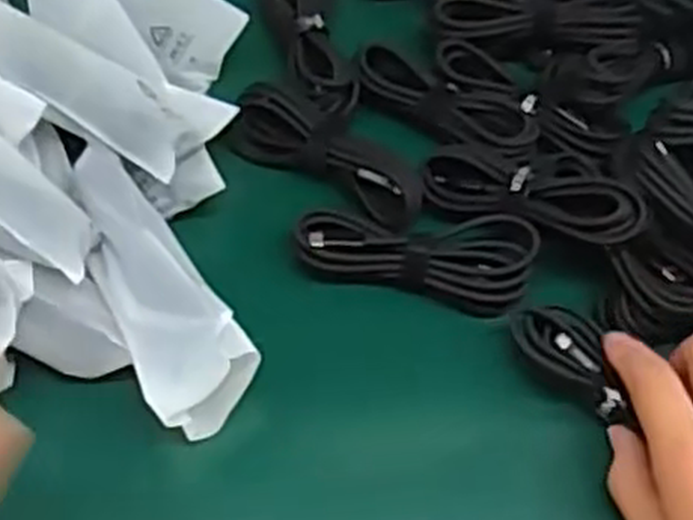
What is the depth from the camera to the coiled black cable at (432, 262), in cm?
45.2
